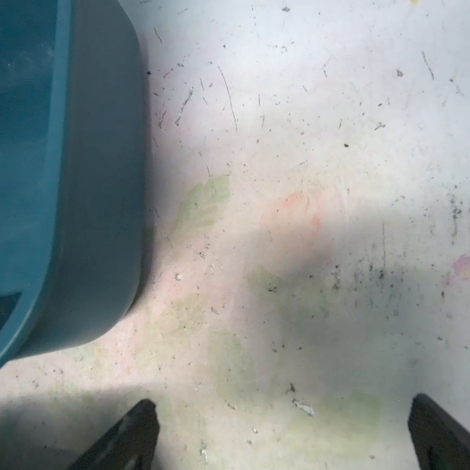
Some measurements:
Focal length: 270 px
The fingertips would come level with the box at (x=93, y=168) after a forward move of 64 millimetres.
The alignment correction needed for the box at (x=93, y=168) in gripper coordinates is 84 millimetres left and 62 millimetres up.
